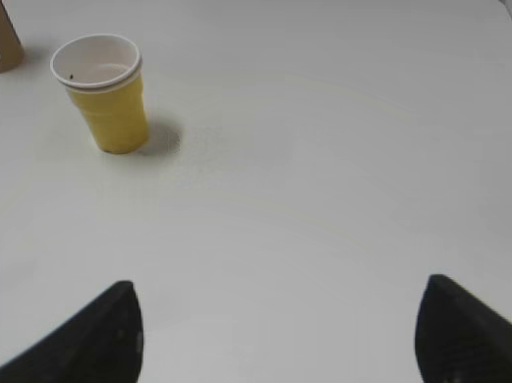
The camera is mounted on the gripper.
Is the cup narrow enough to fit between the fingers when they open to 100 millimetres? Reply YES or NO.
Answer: YES.
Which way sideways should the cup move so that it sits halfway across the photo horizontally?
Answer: Right.
